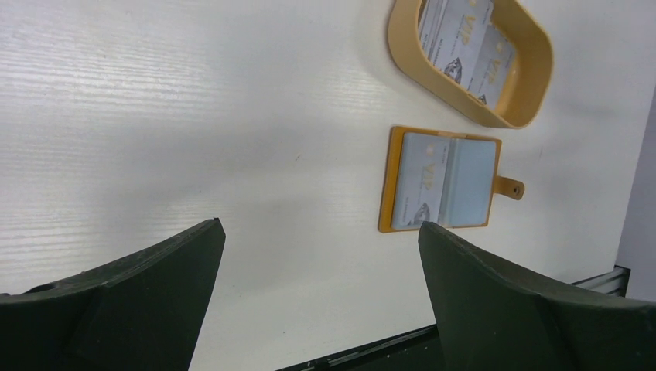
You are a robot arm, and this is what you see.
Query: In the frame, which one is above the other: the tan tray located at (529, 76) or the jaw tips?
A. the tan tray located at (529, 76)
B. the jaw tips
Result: A. the tan tray located at (529, 76)
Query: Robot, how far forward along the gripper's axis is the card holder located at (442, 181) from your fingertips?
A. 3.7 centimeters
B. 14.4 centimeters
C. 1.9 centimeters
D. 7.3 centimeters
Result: B. 14.4 centimeters
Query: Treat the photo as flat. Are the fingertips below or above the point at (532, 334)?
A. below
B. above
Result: B. above
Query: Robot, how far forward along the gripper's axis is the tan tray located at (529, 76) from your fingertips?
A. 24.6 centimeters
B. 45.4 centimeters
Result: A. 24.6 centimeters
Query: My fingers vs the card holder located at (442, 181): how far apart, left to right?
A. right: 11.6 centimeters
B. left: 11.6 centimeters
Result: A. right: 11.6 centimeters
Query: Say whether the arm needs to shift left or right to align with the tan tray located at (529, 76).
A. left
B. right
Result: B. right
